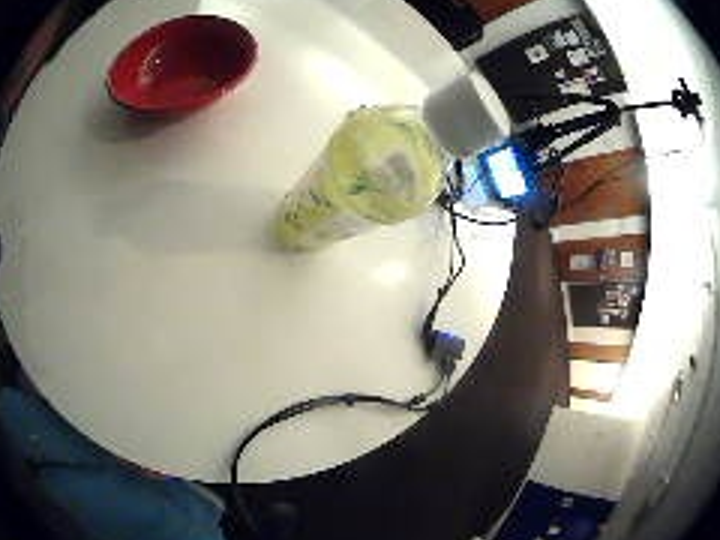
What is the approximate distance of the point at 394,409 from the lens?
29.1 centimetres

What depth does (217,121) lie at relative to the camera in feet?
0.618

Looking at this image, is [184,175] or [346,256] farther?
[346,256]

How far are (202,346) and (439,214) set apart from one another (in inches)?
15.21

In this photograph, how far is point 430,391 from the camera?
1.072ft

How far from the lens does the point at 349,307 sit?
26.7 cm

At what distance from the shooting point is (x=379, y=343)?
0.287m

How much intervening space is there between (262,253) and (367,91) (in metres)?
0.308

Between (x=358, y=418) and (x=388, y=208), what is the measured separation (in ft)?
0.880

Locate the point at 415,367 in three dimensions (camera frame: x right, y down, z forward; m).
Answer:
(0.084, 0.148, 0.320)

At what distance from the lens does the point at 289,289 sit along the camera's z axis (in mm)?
229

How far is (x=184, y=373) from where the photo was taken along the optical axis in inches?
6.28

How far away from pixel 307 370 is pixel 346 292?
0.099m

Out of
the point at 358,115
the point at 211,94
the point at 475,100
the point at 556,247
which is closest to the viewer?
the point at 475,100

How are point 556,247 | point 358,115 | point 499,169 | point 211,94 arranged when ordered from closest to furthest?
point 358,115, point 211,94, point 499,169, point 556,247

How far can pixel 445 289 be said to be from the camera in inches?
12.96

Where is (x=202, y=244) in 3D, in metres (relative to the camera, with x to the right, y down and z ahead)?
(-0.146, -0.025, 0.184)

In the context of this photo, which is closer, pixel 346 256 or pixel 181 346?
pixel 181 346

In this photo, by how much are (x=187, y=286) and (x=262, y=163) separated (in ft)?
0.476

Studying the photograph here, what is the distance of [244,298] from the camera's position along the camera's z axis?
202 mm

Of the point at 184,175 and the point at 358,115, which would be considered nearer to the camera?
the point at 358,115

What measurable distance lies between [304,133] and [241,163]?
0.289ft

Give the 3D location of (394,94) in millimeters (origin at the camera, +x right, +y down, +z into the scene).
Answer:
(61, -318, 343)
